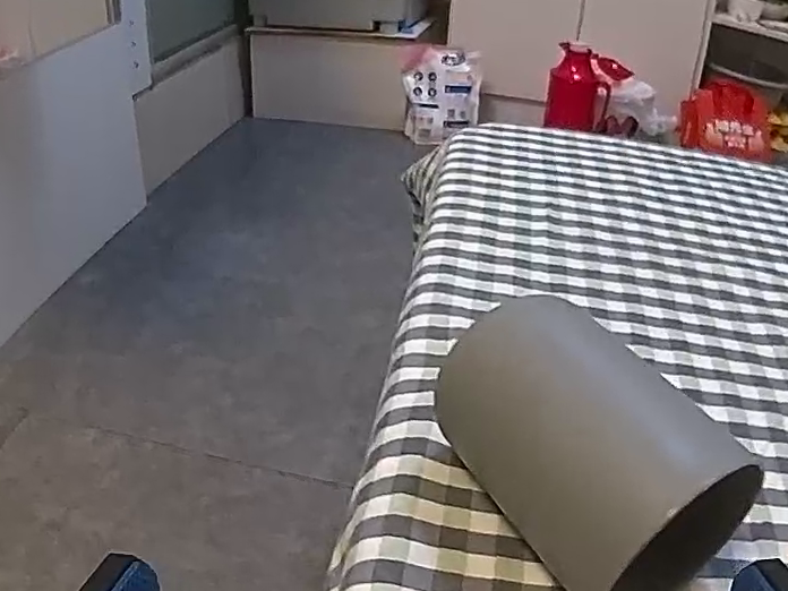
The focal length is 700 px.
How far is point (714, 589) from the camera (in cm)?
22.9
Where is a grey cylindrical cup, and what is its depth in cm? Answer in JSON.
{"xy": [602, 467], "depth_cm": 19.1}
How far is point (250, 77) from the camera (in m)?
1.879
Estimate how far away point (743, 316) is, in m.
0.365
